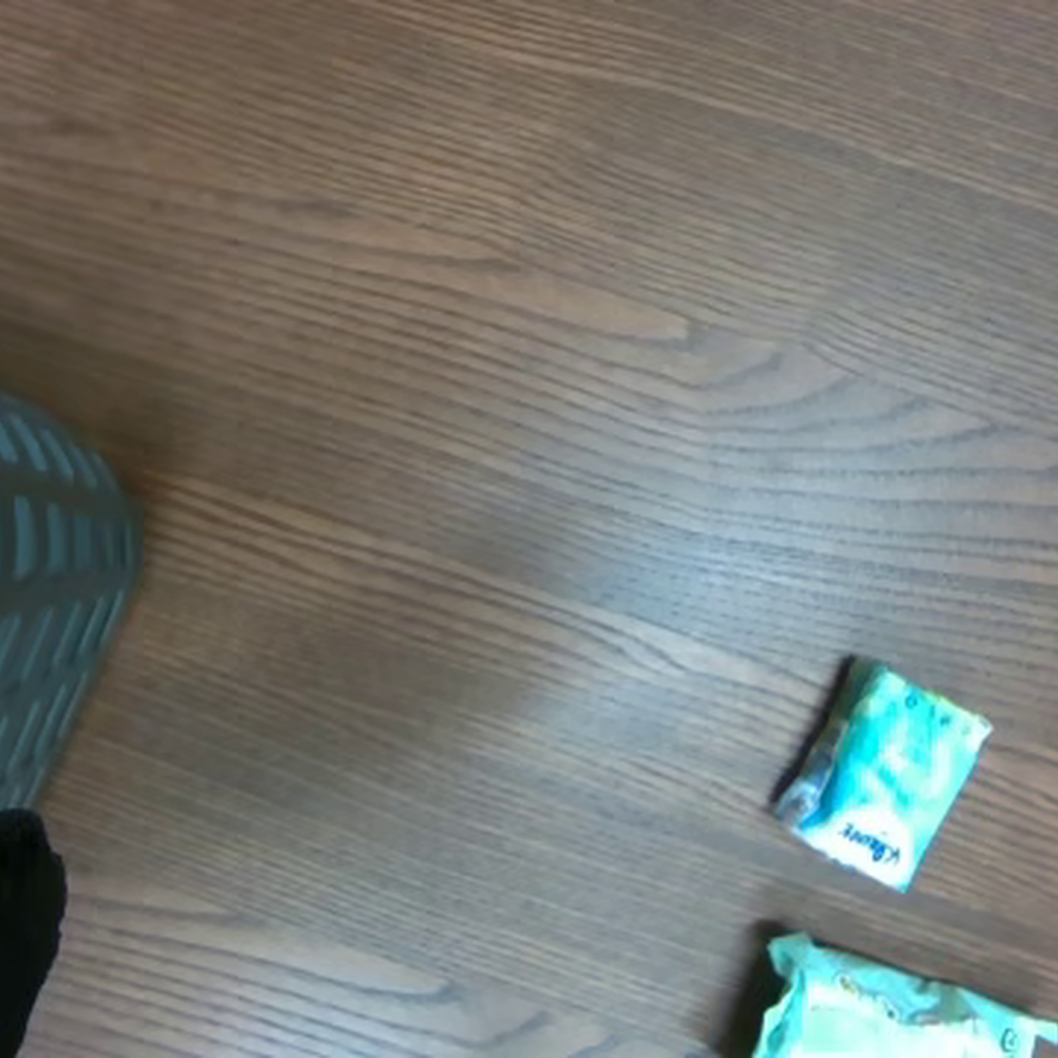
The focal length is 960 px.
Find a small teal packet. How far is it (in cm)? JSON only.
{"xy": [877, 789], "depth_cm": 35.4}
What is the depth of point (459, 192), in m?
0.387
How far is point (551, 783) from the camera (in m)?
0.384
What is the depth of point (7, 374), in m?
0.382
